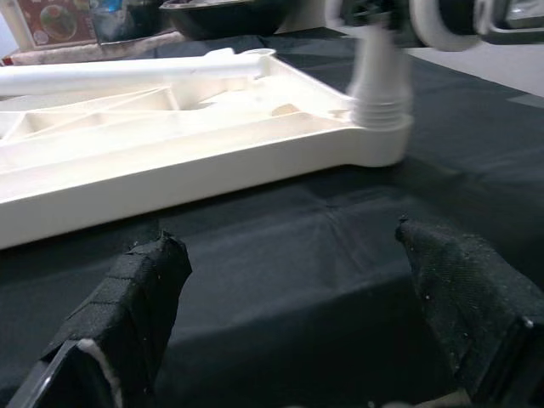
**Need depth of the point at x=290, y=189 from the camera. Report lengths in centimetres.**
26.1 centimetres.

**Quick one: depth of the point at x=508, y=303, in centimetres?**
6.2 centimetres.

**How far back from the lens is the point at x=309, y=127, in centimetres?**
28.2 centimetres.

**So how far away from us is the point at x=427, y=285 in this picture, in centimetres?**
8.8 centimetres.

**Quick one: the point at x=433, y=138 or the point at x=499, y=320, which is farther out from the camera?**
The point at x=433, y=138.

